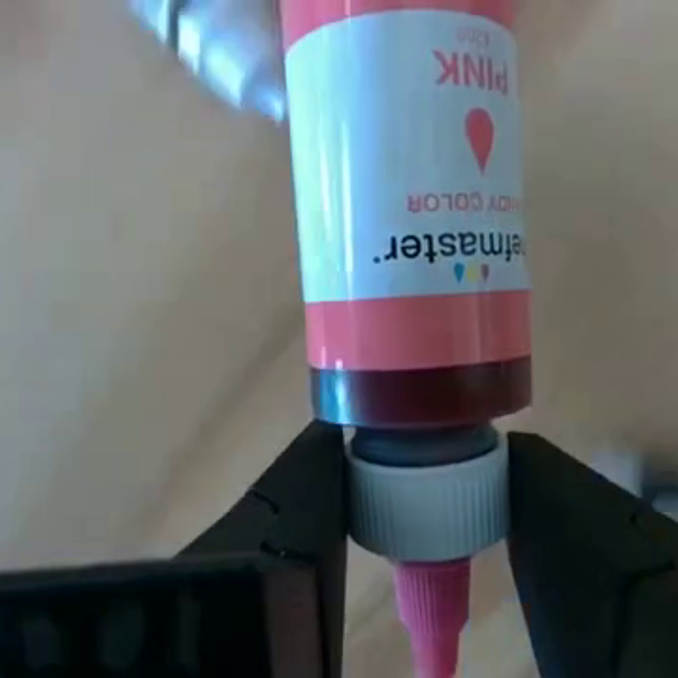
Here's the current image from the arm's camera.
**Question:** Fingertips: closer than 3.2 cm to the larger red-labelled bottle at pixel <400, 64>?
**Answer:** no

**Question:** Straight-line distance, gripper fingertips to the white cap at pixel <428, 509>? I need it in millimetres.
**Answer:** 30

